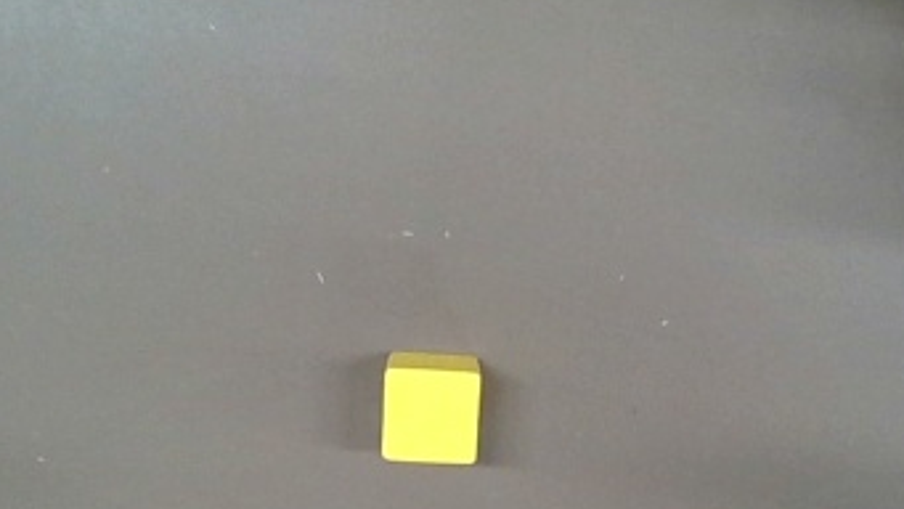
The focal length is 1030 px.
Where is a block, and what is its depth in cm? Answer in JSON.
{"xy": [433, 393], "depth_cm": 53.6}
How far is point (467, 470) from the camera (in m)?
0.59
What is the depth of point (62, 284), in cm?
56.8
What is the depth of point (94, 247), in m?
0.56
